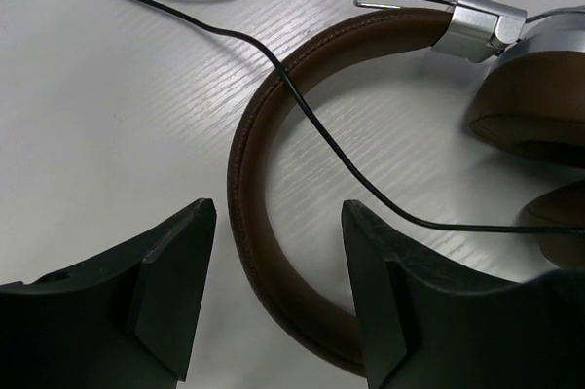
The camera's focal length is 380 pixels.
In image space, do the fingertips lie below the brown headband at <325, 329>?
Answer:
No
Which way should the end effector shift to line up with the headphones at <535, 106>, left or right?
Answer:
Right
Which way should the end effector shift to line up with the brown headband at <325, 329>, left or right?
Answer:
Right
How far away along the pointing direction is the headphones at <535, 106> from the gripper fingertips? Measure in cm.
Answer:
0.9cm
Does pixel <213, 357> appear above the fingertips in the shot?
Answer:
No
